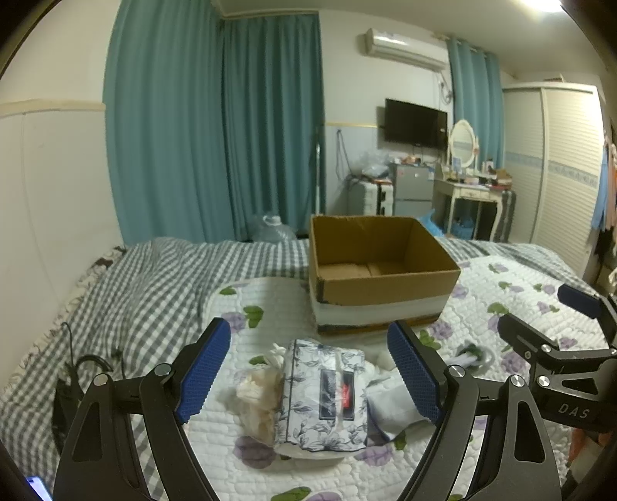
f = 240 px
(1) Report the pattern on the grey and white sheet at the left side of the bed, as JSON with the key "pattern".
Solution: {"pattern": "checkered"}
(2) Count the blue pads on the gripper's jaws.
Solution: Two
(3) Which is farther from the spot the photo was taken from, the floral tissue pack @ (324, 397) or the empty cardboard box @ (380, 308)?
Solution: The empty cardboard box
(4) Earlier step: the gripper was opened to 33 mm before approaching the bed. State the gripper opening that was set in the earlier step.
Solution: 33 mm
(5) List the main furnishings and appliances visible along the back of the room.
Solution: Curtains, air conditioner, television, small fridge, vanity table with mirror, wardrobe
